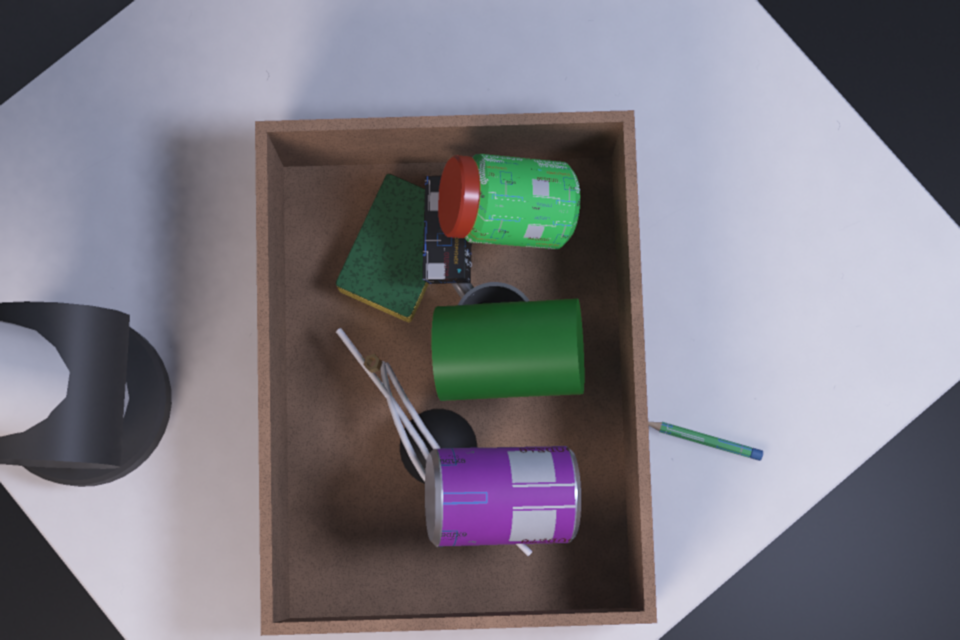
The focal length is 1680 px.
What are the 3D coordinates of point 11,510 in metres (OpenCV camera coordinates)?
(-0.596, 0.242, 2.135)

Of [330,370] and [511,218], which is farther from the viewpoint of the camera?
[330,370]

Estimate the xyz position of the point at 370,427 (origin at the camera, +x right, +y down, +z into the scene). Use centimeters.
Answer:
(-9.2, 9.0, 140.7)

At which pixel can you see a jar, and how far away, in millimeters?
[508,201], 1280 millimeters

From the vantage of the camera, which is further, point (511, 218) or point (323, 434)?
point (323, 434)

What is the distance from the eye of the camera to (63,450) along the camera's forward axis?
124.7cm

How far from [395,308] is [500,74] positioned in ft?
0.760

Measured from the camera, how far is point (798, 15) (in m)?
2.231

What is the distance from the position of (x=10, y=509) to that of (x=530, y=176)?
111.4 cm

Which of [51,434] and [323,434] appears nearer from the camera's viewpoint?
[51,434]

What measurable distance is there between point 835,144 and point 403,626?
55.8cm

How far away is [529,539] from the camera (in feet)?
4.155

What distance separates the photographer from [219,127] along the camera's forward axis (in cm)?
144.8

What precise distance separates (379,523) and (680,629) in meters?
0.824

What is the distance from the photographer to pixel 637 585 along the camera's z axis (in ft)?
4.338

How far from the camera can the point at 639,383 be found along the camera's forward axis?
1296mm

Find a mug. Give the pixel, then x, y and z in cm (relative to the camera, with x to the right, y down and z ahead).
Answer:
[508,350], at (2.1, 2.3, 126.2)

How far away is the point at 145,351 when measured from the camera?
4.541 feet

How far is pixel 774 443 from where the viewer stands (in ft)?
4.623
